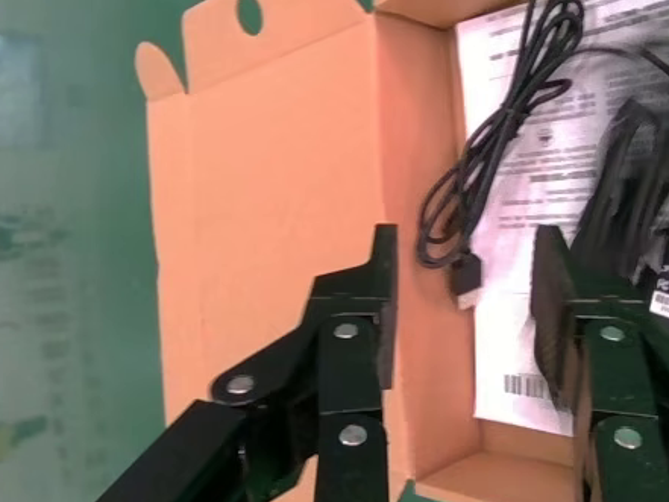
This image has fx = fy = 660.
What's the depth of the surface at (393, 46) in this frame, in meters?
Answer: 0.307 meters.
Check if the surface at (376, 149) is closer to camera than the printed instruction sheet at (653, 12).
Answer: Nope.
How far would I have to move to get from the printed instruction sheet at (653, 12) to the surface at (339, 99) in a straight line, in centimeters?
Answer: 15.1 centimeters.
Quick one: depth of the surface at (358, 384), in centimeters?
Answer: 10.6 centimeters.
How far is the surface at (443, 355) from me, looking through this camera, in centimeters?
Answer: 31.5 centimeters.
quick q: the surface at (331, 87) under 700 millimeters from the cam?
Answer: Yep.
